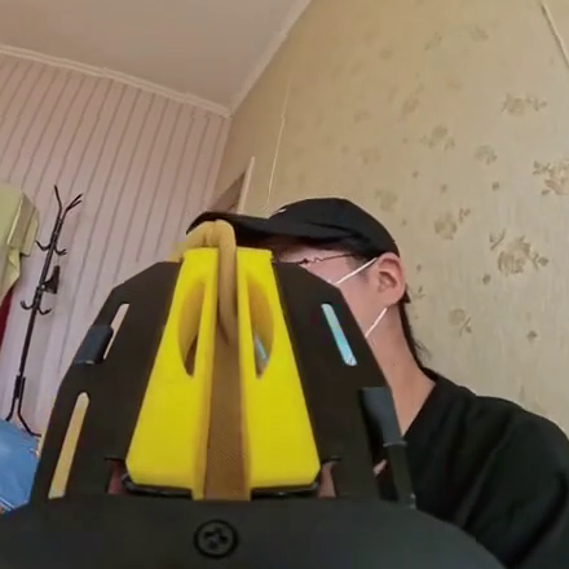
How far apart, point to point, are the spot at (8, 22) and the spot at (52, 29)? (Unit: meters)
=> 0.58 m
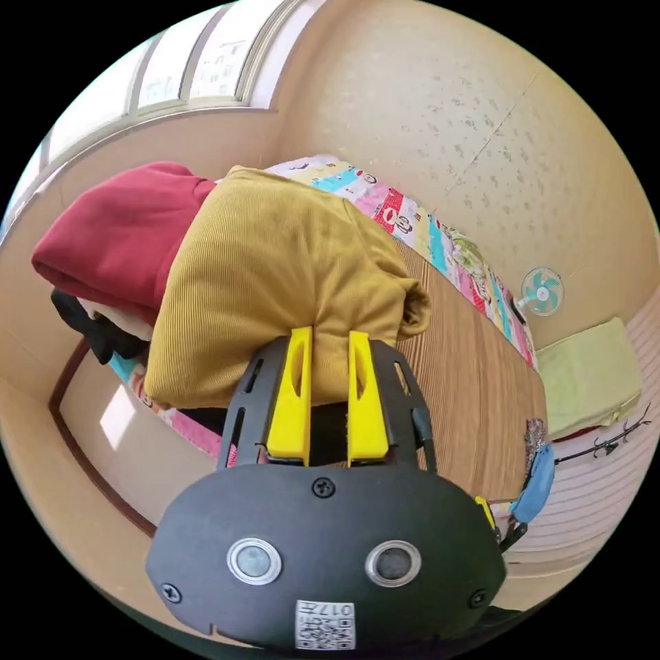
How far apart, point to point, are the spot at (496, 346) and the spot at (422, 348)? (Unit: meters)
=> 0.79 m
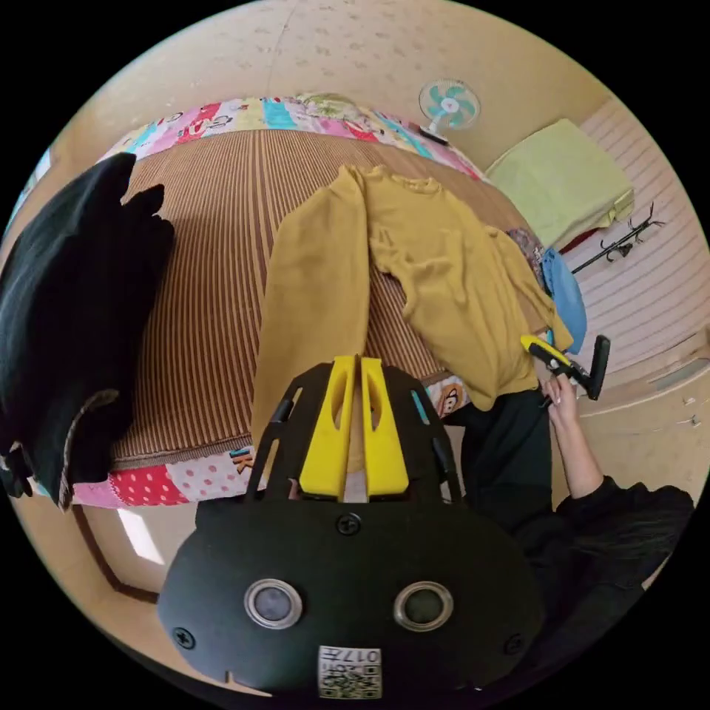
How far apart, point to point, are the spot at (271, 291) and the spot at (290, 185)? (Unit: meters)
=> 0.37 m
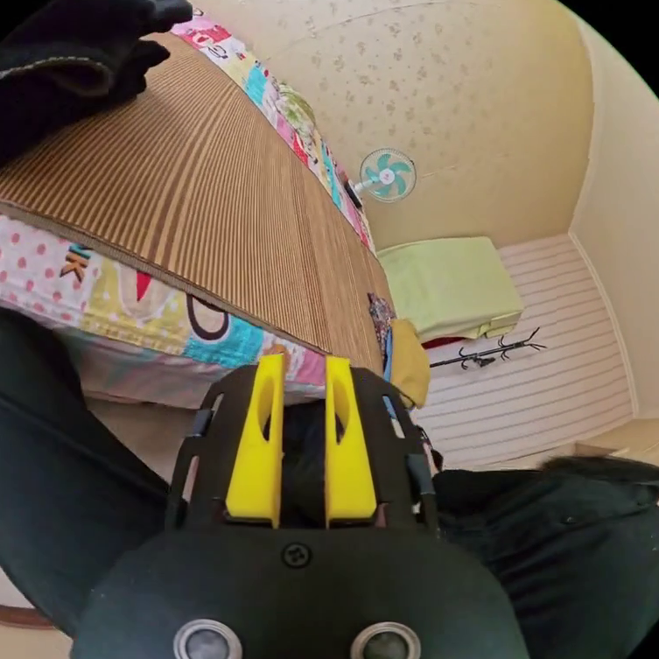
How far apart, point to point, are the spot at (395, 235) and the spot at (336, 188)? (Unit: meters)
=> 1.71 m
